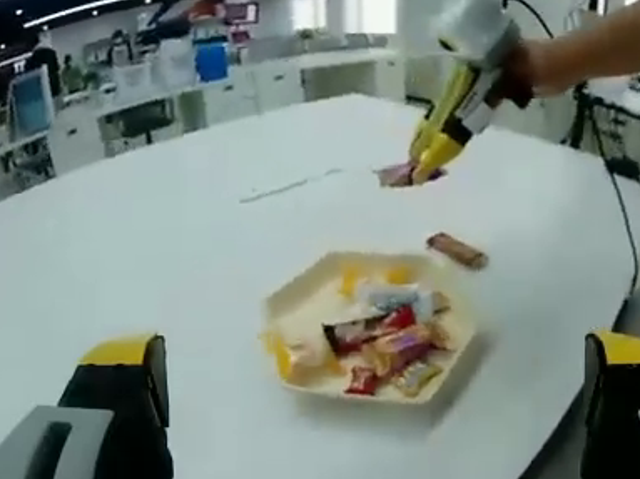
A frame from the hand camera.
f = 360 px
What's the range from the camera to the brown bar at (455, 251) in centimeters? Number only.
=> 44
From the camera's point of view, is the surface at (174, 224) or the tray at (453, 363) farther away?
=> surface at (174, 224)
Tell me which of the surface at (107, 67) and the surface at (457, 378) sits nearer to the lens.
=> surface at (457, 378)
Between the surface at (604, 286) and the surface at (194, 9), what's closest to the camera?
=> surface at (604, 286)
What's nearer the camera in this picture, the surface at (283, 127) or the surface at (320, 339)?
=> surface at (320, 339)
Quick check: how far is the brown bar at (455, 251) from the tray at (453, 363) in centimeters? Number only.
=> 20
